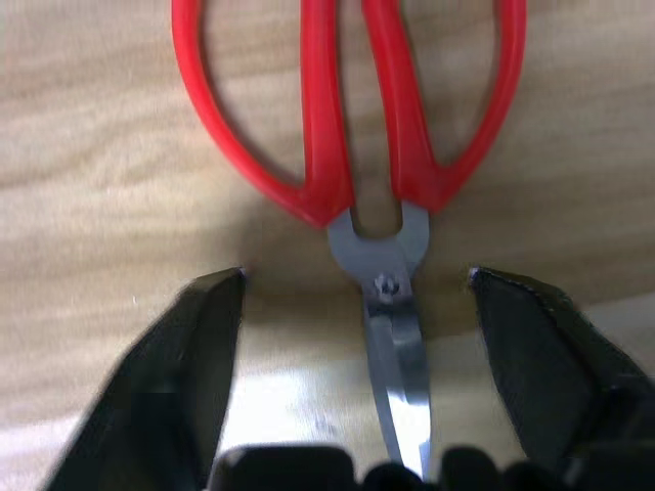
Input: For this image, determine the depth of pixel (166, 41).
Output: 11 centimetres
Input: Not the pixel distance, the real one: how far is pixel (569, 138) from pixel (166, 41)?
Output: 11 centimetres
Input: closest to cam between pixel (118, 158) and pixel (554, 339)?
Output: pixel (554, 339)
